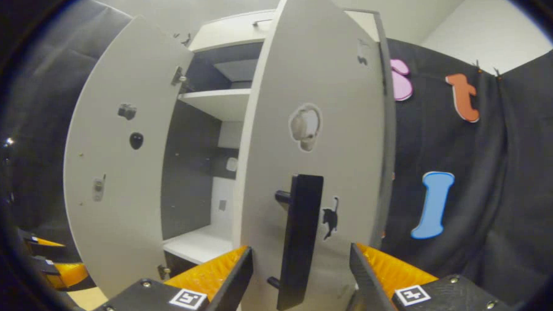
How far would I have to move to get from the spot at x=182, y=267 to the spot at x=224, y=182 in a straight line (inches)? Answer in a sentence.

The Euclidean distance from the spot at x=182, y=267 to the spot at x=224, y=182 measures 14.9 inches.

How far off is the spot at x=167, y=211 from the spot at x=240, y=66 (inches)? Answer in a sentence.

The estimated distance from the spot at x=167, y=211 to the spot at x=240, y=66 is 21.7 inches.

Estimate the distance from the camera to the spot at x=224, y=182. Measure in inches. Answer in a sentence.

The range from the camera to the spot at x=224, y=182 is 28.0 inches.

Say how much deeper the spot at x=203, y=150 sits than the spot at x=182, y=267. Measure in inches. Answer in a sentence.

Seen from the camera, the spot at x=203, y=150 lies further off than the spot at x=182, y=267 by about 7.2 inches.

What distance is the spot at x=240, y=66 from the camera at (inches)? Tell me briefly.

The scene depth at the spot at x=240, y=66 is 22.9 inches.

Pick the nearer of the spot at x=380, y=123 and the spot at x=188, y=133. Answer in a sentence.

Of the spot at x=380, y=123 and the spot at x=188, y=133, the shallower in depth is the spot at x=380, y=123.

